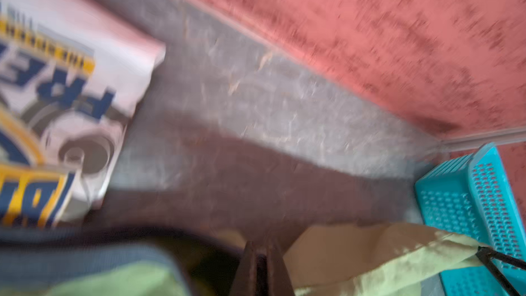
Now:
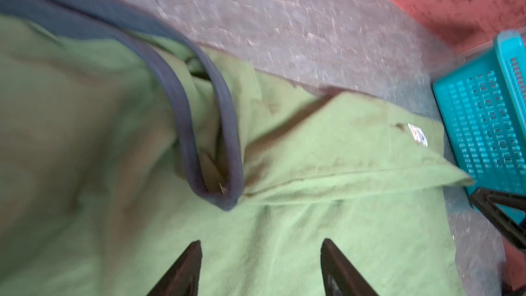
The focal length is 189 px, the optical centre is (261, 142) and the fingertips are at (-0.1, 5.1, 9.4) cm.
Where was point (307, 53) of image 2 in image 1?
[295, 185]
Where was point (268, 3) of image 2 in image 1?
[263, 144]
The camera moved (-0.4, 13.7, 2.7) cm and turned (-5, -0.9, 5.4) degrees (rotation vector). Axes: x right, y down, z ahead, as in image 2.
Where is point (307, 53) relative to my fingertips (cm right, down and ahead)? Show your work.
In image 1: (295, 185)
Lens distortion: small, but non-square pixels can throw off triangulation
Depth ≈ 24.4 cm
Right of the camera ≈ 6.0 cm
Down from the camera ≈ -10.7 cm
From the fingertips = (right, down, depth) - fingertips = (6.0, -10.7, 24.4) - (-0.1, 5.1, 9.4) = (6.1, -15.8, 15.0) cm
Would the fingertips close on that exact spot? no
